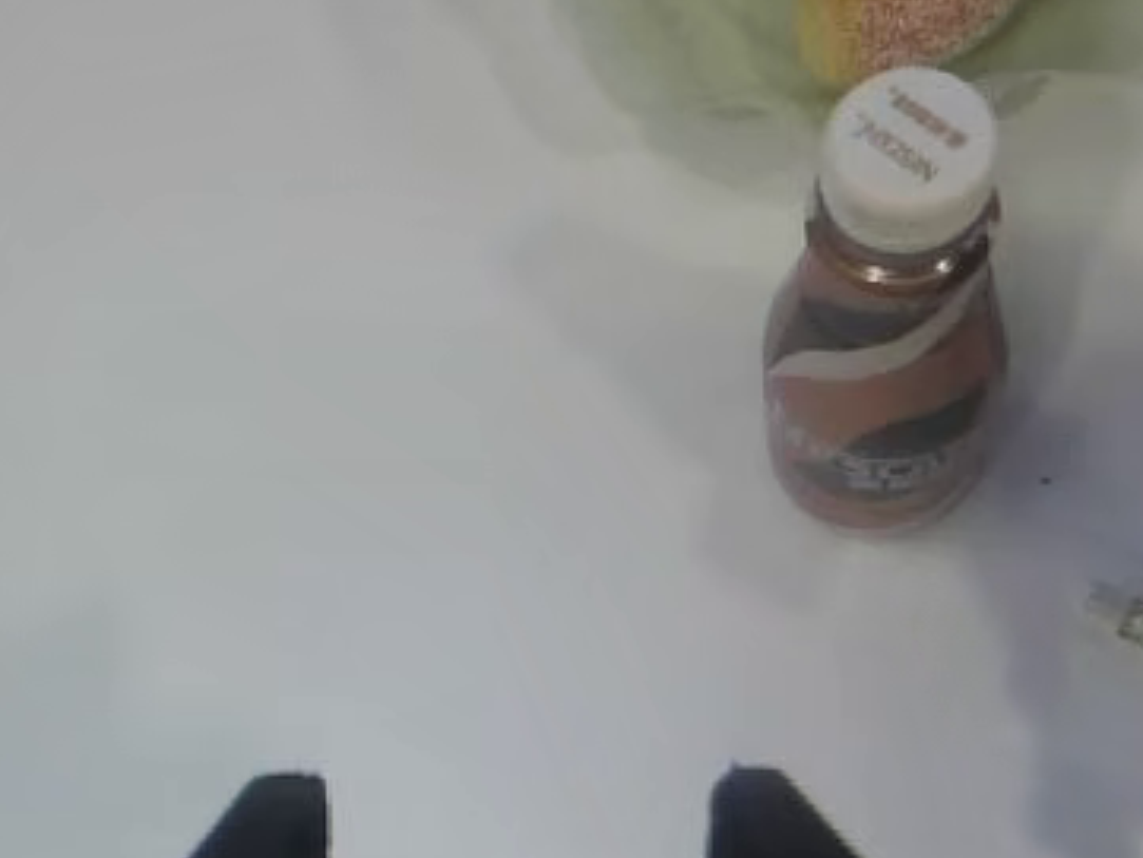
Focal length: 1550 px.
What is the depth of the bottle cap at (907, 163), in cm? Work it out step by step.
Physical span ≈ 3.3 cm
Edge pixels: (907, 71), (907, 251)
Span in pixels = 251 − 71 = 180 px
Distance from the camera = focal length × physical span ÷ span in pixels = 1550 × 3.3 ÷ 180 = 28.4 cm
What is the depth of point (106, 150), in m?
0.525
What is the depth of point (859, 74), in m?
0.449
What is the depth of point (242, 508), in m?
0.470
